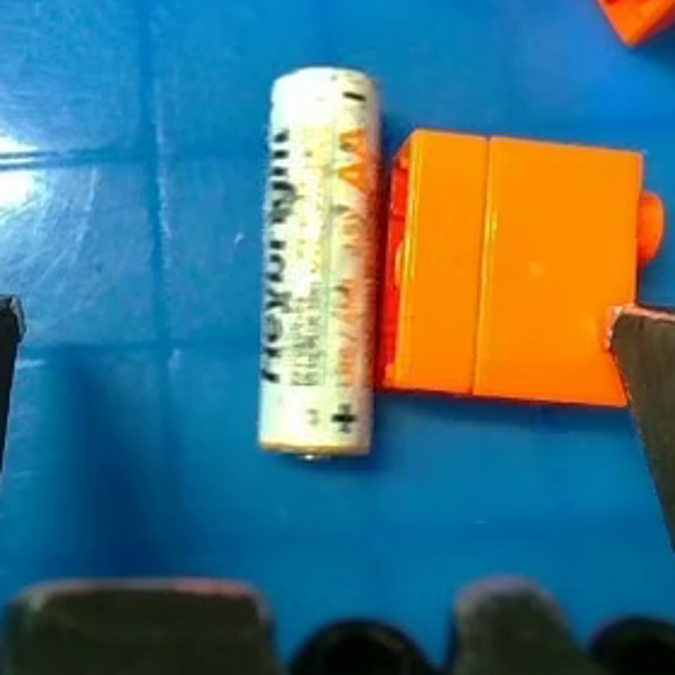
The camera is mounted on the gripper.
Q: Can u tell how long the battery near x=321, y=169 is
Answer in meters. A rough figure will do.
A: About 0.04 m
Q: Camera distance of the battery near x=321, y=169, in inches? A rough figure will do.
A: About 4 in
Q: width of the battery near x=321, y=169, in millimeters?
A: About 12 mm
